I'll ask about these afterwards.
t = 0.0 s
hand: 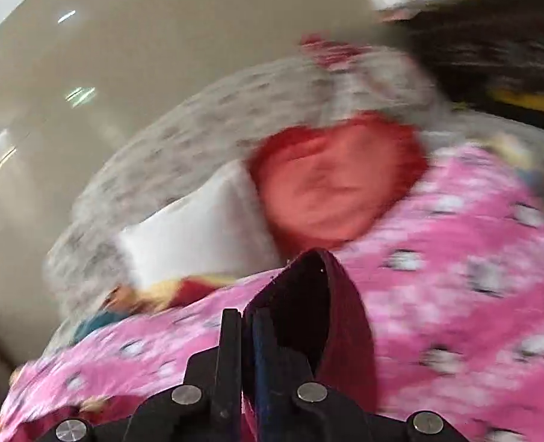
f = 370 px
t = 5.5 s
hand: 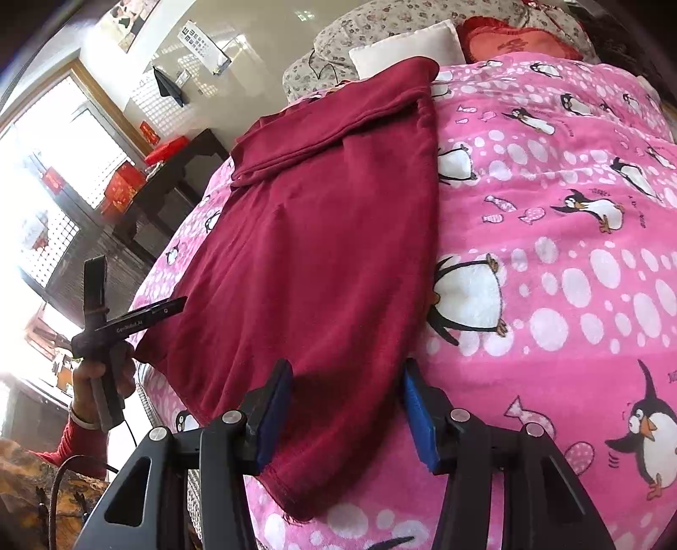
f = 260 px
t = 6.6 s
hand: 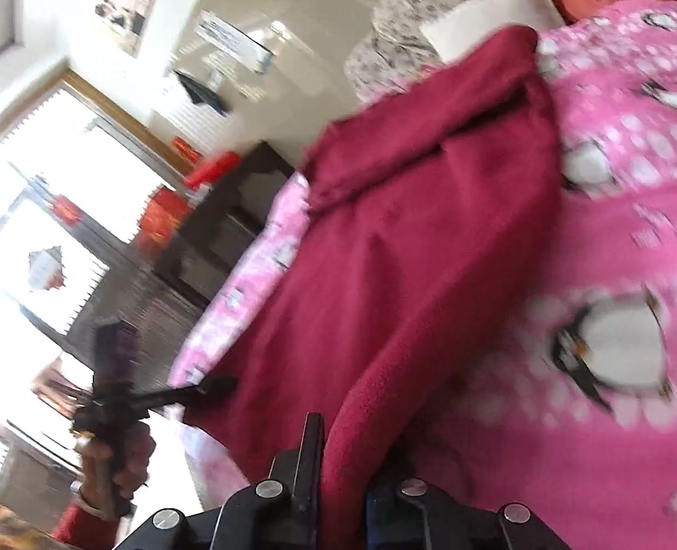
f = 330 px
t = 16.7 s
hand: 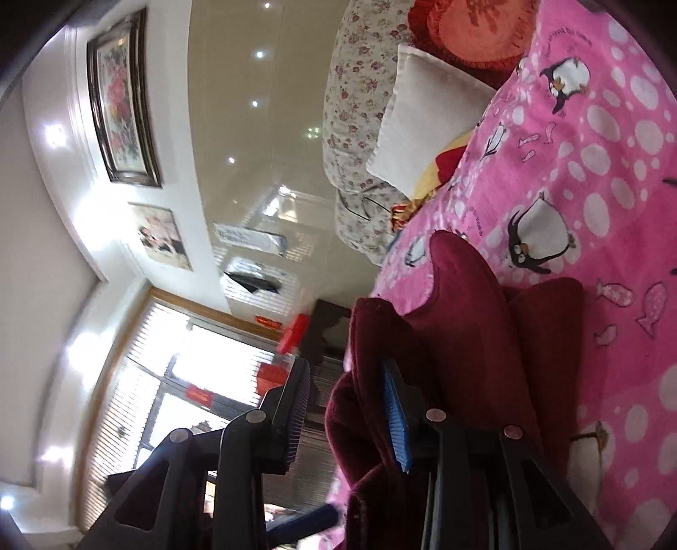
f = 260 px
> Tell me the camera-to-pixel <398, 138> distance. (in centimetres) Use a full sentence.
Pixel <398, 138> lies at roughly 53.8 cm from the camera.
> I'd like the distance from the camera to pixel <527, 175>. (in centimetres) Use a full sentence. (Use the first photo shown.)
Pixel <527, 175> has a depth from the camera of 46.9 cm.
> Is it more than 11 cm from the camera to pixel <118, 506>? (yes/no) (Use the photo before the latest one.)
Yes
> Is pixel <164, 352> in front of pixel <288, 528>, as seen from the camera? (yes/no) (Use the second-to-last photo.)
No
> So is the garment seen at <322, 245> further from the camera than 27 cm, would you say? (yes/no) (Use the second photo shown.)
No
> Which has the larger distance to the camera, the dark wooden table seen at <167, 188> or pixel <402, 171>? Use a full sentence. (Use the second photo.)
Between the dark wooden table seen at <167, 188> and pixel <402, 171>, the one lying at greater depth is the dark wooden table seen at <167, 188>.
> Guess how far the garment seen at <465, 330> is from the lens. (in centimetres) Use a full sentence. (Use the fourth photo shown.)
Measured from the camera, the garment seen at <465, 330> is 12.4 cm away.
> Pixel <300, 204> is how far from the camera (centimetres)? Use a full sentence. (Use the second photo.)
The estimated depth of pixel <300, 204> from the camera is 25.2 cm.
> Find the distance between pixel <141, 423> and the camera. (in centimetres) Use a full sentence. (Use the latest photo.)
The z-distance from the camera to pixel <141, 423> is 194.5 cm.
